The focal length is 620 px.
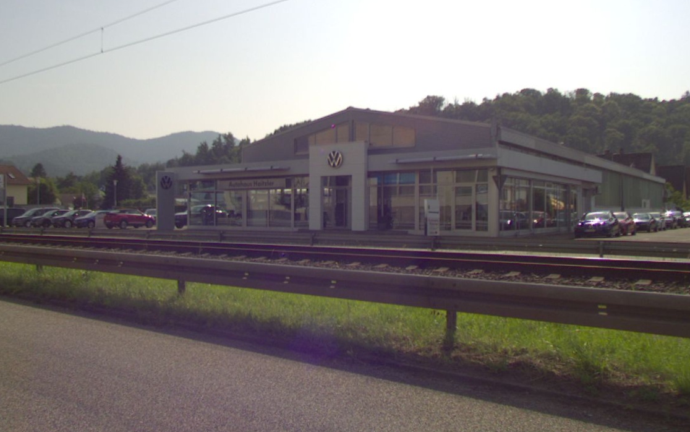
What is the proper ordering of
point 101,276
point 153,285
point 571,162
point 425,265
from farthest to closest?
point 571,162, point 425,265, point 101,276, point 153,285

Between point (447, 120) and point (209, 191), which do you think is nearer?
point (447, 120)

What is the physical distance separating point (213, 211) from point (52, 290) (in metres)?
30.4

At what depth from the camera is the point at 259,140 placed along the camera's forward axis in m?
37.1

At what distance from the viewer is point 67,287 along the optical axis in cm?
911

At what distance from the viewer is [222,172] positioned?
36150 millimetres

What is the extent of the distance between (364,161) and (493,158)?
6.69m

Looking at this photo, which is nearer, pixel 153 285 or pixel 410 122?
pixel 153 285

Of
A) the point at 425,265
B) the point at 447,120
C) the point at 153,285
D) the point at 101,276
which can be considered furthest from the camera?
the point at 447,120

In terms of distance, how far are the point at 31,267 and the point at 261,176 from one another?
2462 cm

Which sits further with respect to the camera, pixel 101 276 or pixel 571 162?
pixel 571 162

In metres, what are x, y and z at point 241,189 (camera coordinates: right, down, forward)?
(-6.41, -1.61, 37.67)

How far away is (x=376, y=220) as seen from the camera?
32152 mm

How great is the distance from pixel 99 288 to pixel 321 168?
80.0 ft

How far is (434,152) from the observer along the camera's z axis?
1172 inches

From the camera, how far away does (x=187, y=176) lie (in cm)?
3923

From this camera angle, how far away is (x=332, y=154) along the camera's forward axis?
32.5m

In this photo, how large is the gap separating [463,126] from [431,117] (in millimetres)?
1677

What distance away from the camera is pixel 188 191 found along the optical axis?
40750 millimetres

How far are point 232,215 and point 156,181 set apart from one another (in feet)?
17.2

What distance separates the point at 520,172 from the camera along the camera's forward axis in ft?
103

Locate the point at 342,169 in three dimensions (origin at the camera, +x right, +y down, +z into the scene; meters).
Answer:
(-0.14, -2.37, 32.25)

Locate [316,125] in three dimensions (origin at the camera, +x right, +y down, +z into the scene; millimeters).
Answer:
(-1668, -5024, 34897)
